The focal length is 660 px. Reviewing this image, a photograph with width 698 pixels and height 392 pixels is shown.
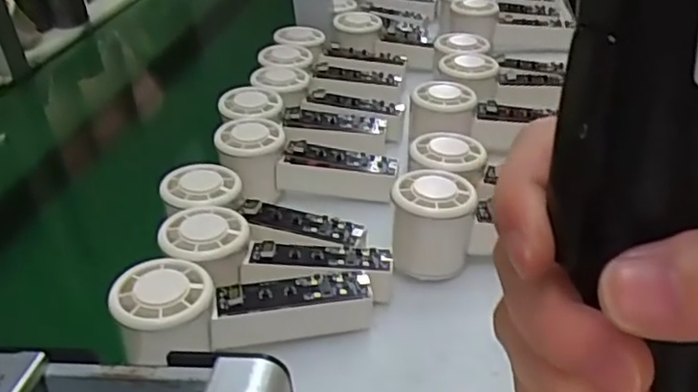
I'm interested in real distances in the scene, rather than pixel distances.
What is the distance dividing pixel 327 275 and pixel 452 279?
0.091m

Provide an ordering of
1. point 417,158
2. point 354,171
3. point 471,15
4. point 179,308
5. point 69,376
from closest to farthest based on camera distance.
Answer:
point 69,376
point 179,308
point 417,158
point 354,171
point 471,15

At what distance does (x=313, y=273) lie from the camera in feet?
1.353

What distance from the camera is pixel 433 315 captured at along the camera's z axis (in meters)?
0.418

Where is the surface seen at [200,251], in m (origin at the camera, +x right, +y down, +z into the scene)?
(-0.091, 0.034, 0.406)

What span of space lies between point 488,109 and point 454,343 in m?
0.252

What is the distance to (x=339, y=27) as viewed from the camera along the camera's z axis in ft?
2.550

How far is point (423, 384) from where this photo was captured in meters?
0.375

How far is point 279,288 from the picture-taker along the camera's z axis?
40.3 centimetres

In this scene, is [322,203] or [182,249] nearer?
[182,249]

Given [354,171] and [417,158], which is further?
[354,171]

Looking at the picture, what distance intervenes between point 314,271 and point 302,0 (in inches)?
19.69

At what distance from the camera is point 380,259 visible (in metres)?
0.429

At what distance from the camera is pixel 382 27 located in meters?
0.797

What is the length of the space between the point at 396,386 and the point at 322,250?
0.105 meters

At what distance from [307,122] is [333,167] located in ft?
0.266

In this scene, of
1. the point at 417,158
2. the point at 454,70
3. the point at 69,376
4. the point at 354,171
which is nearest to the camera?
the point at 69,376

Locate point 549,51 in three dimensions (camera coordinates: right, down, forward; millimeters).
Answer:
(244, -176, 805)

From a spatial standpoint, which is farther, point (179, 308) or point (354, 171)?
point (354, 171)

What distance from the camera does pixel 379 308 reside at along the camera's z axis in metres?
0.429

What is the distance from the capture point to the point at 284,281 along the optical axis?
408 mm

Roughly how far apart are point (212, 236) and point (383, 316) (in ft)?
0.393

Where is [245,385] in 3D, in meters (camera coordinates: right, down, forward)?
(-0.031, 0.058, 0.201)
